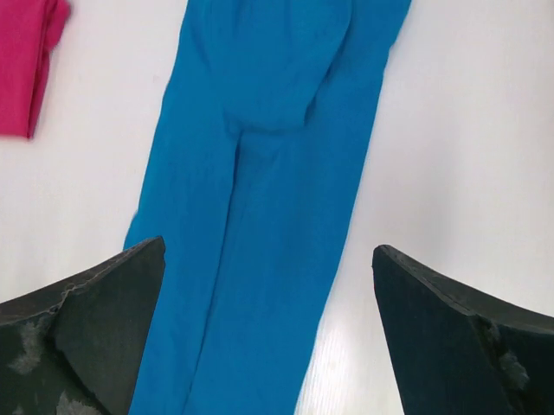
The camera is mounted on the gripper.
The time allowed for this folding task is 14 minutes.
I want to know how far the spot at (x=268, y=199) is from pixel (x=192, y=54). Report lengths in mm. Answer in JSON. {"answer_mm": 195}
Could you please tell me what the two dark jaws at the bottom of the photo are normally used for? They are normally used for gripping and picking up objects.
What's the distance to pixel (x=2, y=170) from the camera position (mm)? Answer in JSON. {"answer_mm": 466}
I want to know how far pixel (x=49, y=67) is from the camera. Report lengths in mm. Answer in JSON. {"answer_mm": 476}
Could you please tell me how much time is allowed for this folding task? The time allowed for this folding task is 14 minutes.
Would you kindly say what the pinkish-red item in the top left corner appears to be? A piece of folded cloth
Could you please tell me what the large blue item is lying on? A white surface
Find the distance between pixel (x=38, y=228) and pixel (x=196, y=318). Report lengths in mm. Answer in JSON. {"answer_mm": 228}
